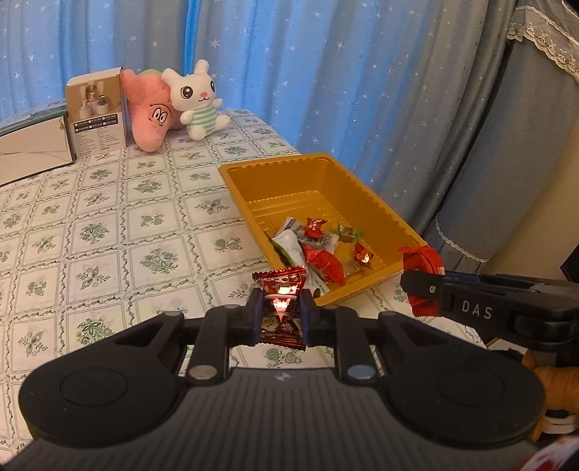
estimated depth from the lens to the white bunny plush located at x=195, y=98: 53cm
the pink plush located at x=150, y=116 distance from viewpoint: 53cm
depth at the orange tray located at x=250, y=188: 44cm
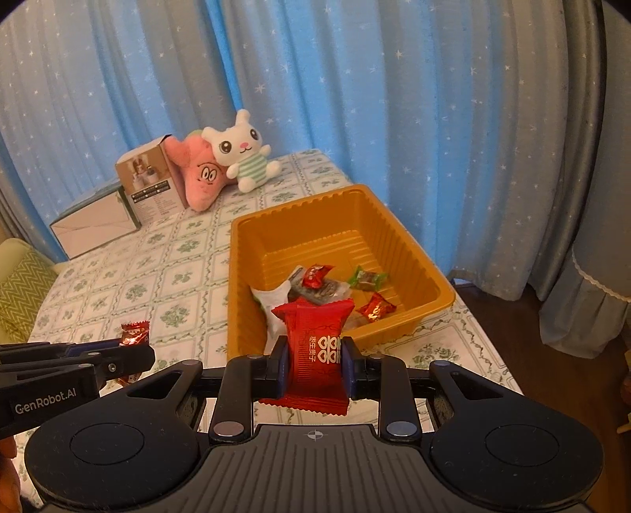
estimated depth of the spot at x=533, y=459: 4cm
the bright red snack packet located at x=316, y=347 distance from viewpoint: 13cm
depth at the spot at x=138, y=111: 76cm
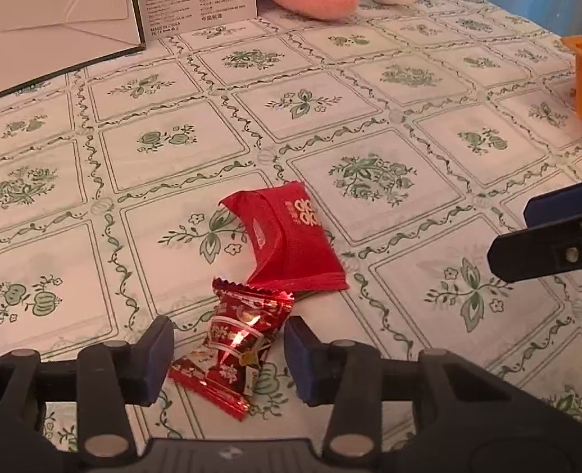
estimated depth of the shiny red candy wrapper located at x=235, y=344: 15cm
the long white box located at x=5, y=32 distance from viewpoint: 28cm
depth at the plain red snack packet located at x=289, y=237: 18cm
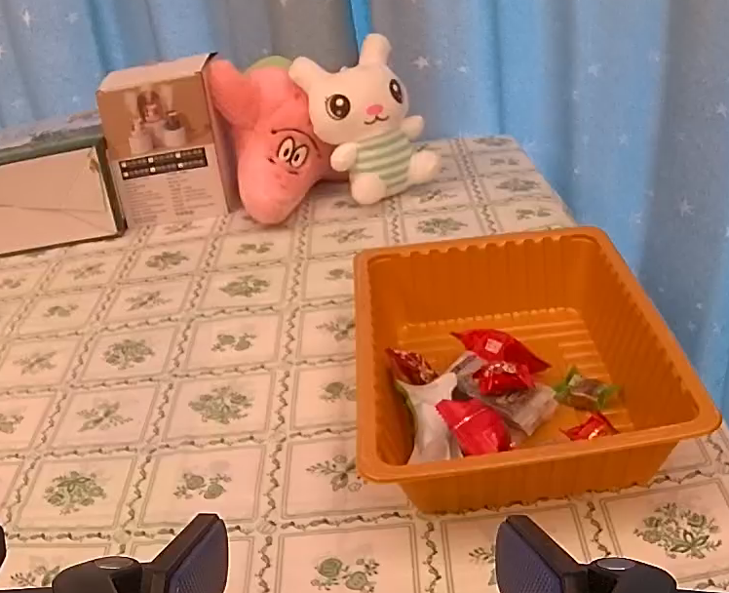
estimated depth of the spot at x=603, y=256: 58cm
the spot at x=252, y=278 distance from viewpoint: 73cm
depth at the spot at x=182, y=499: 48cm
